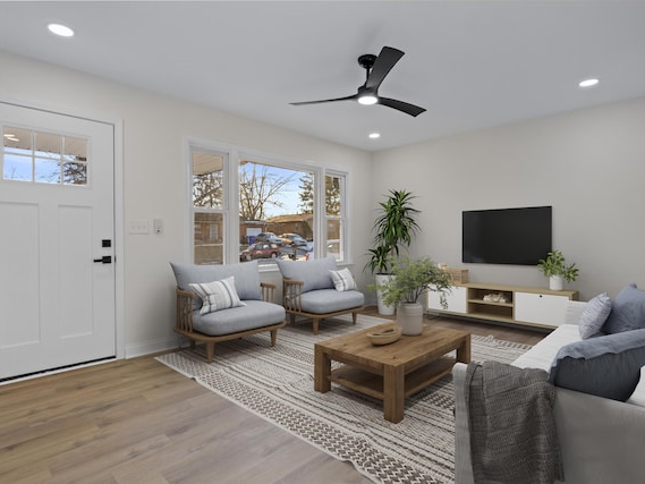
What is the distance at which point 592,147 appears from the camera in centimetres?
430

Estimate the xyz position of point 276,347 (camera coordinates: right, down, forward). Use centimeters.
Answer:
(-48, 110, 394)

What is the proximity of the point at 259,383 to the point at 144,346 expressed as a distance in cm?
150

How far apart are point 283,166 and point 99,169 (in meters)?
2.34

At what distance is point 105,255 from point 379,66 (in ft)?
9.56

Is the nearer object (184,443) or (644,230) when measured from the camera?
(184,443)

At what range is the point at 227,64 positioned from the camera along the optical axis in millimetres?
3247

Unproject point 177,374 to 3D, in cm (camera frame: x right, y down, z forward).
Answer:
(-122, 112, 320)

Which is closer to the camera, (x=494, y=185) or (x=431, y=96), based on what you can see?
(x=431, y=96)

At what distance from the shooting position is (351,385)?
2.59 m

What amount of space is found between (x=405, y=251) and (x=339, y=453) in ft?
14.4

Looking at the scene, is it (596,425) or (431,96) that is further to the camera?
(431,96)

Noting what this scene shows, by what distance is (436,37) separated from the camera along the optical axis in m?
2.80

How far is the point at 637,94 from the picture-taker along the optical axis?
3897 millimetres

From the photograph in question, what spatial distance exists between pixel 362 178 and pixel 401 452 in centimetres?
485

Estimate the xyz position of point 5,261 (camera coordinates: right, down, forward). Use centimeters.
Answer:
(-251, 15, 301)

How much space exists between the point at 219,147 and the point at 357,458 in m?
3.60

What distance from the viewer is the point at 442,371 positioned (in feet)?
9.45

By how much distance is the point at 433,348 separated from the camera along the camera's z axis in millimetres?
2692

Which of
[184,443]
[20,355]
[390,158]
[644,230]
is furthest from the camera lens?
[390,158]

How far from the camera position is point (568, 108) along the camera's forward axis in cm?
432

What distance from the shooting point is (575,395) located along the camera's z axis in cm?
139

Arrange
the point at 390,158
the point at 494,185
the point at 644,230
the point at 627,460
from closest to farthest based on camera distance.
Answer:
the point at 627,460 < the point at 644,230 < the point at 494,185 < the point at 390,158
